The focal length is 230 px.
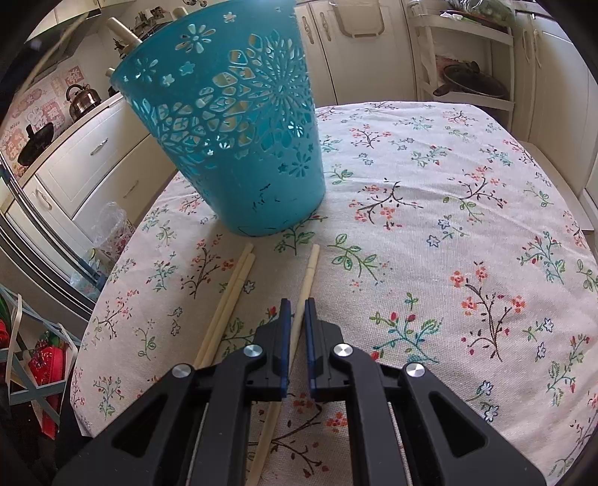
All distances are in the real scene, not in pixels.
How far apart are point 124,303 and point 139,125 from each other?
139.8 cm

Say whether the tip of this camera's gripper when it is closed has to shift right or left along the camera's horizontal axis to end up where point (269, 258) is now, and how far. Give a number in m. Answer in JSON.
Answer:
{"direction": "left", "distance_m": 0.022}

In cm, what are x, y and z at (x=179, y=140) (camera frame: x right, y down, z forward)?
(-6.7, -6.2, 10.6)

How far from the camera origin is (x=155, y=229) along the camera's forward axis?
0.235m

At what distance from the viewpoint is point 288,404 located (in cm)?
9.7

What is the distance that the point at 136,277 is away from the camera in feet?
0.627

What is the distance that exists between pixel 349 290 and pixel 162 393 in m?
0.108

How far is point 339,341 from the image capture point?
3.40 inches

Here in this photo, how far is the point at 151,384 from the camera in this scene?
0.117 m

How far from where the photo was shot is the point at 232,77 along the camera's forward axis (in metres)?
0.084

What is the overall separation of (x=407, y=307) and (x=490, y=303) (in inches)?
2.09

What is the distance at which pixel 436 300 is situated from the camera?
4.27 inches

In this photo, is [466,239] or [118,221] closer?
[466,239]

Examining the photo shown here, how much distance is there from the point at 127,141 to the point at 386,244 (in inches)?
57.27

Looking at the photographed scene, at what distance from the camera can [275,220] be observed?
6.49 inches

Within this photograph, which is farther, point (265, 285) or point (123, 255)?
point (123, 255)

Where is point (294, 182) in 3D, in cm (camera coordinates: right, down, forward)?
(-0.3, -4.6, 15.0)

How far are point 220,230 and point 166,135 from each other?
10.4cm

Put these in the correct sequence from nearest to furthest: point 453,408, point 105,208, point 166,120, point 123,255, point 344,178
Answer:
point 453,408, point 166,120, point 344,178, point 123,255, point 105,208

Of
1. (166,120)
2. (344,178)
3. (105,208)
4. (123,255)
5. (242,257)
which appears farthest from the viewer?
(105,208)

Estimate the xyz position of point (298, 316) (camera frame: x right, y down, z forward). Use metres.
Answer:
(0.000, 0.037, 0.126)

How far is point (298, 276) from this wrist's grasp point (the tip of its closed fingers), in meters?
0.026

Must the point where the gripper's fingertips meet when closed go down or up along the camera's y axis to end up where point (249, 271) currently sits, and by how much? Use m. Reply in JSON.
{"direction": "up", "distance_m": 0.022}

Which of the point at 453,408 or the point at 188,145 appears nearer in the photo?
the point at 453,408

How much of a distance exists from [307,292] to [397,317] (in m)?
0.054

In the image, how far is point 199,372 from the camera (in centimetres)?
6.7

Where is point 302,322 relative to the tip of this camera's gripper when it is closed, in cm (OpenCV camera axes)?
(0.1, 0.4, -0.4)
